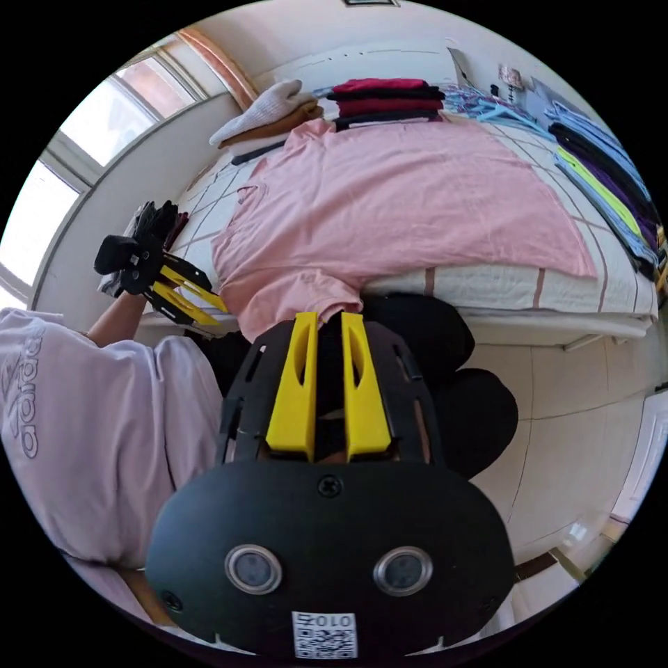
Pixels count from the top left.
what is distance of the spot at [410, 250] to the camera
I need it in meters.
0.25 m

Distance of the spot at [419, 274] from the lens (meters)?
0.27 m

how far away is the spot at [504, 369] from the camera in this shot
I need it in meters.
0.70 m

